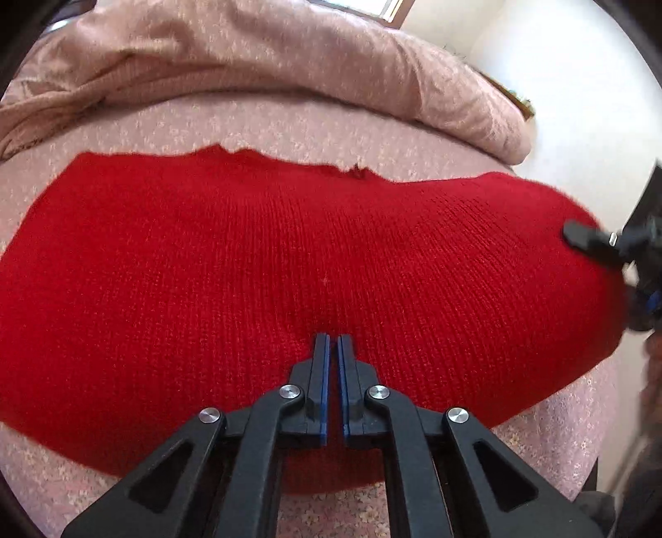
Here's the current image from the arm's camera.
Say whether the spot at pixel (447, 127) sits closer to the lens than the spot at pixel (500, 255) does. True or false? Answer: false
How far is the spot at pixel (179, 154) from where the picture was taken? Answer: Around 0.179 m.
In this picture, how far from the camera is the spot at pixel (354, 104)? Answer: 0.363 m from the camera.
I'd like the distance from the camera to the spot at pixel (524, 255). Answer: The depth is 0.131 m.
